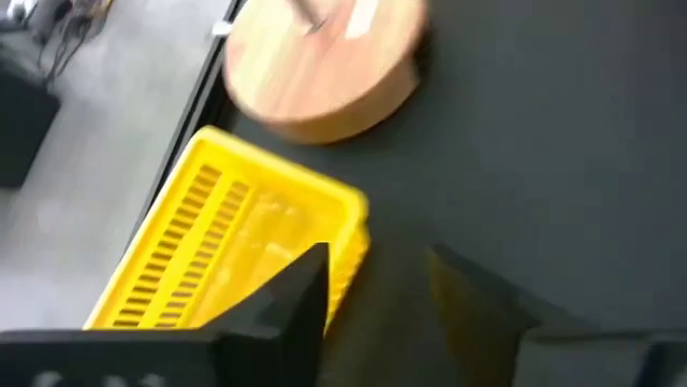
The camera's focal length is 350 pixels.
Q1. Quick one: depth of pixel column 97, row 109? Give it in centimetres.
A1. ~171.8 centimetres

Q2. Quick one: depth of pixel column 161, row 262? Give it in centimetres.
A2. ~20.3 centimetres

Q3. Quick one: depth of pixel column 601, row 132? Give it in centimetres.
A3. ~18.3 centimetres

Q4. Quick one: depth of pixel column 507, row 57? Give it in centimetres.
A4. ~21.6 centimetres

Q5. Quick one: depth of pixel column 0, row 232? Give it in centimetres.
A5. ~170.6 centimetres

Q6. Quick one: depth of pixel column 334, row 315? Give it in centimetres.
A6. ~20.6 centimetres

